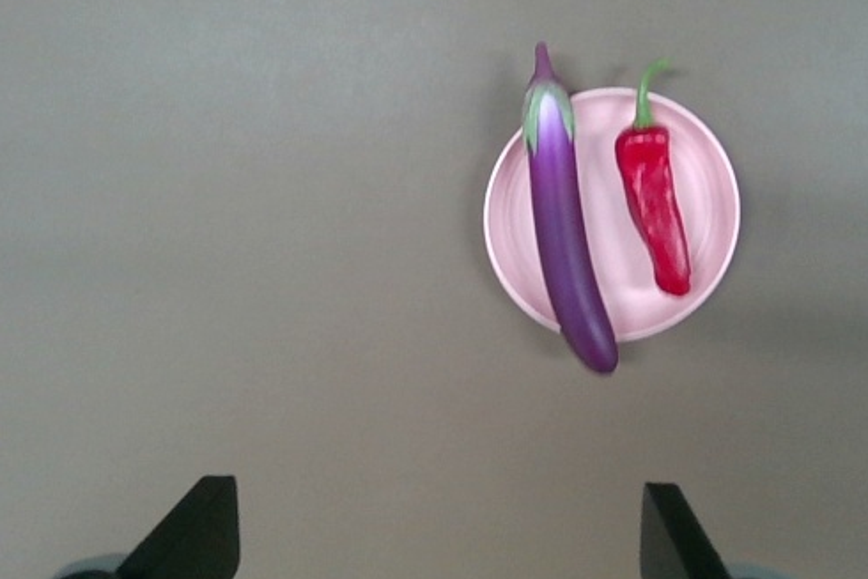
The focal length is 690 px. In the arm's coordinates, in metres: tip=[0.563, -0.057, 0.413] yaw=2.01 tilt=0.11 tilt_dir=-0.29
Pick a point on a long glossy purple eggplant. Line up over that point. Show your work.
Long glossy purple eggplant: at (546, 114)
Going straight down, the gripper lands at: (506, 256)
Error right in the picture ≈ 0.033 m
Error up in the picture ≈ 0.110 m
Picture right, in the arm's axes = (cos(yaw), sin(yaw)) = (cos(2.01), sin(2.01)) = (-0.425, 0.905)
Picture up, in the arm's axes = (-sin(yaw), cos(yaw)) = (-0.905, -0.425)
Move = error right × picture right + error up × picture up = 0.033 × (-0.425, 0.905) + 0.110 × (-0.905, -0.425) = (-0.114, -0.017) m
Target = tip + move = (0.563, -0.057) + (-0.114, -0.017) = (0.449, -0.074) m
Length of the move = √((-0.114)² + (-0.017)²) = 0.115 m
Lined up before the move (within 0.02 m)? 0.115 ≥ 0.02, so no
